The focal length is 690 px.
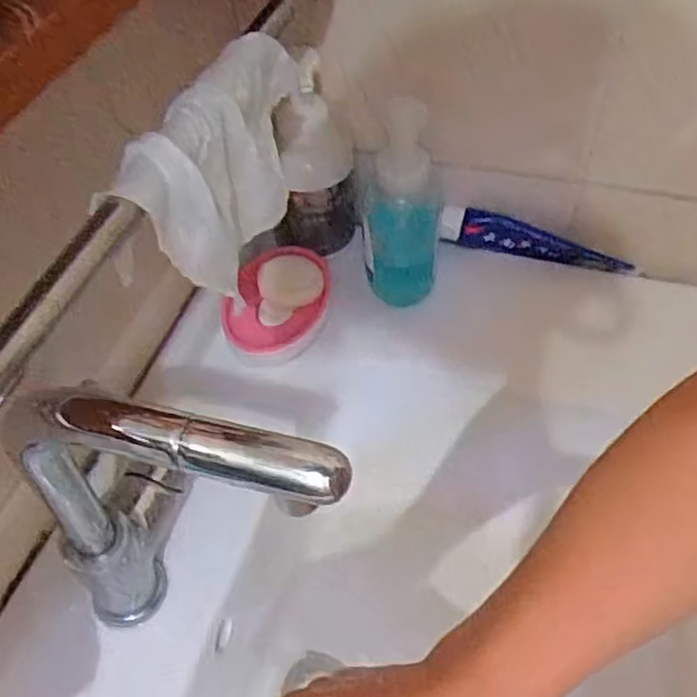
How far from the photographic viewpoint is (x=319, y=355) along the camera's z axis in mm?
599

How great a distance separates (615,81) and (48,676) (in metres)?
0.576

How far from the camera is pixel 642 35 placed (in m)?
0.487

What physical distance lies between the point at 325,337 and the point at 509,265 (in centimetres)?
19.2

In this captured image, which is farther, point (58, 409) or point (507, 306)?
point (507, 306)

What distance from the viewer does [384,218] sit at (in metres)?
0.579

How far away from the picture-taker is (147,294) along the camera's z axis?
0.524m

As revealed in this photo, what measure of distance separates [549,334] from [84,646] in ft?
1.440

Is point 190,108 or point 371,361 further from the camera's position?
point 371,361

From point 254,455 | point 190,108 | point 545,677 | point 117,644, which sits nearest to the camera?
point 254,455

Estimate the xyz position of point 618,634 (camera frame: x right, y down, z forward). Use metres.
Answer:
(0.115, 0.122, 0.295)

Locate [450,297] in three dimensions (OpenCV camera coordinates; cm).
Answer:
(9.4, -4.7, 63.6)

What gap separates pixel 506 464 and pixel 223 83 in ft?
1.302

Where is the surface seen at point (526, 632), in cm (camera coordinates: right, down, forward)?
(7.8, 12.4, 30.2)

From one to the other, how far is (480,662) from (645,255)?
0.436 meters

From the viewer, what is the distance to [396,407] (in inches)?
23.64

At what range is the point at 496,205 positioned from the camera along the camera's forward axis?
63.2 cm

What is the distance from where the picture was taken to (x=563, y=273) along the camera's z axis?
64.6 cm

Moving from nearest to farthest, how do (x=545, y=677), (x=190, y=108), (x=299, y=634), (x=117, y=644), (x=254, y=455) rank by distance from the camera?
1. (x=254, y=455)
2. (x=545, y=677)
3. (x=190, y=108)
4. (x=117, y=644)
5. (x=299, y=634)

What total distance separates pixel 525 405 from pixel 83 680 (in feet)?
1.288

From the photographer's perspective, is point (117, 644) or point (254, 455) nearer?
point (254, 455)

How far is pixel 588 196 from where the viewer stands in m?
0.602

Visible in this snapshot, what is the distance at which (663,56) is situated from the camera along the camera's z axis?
49.9 cm
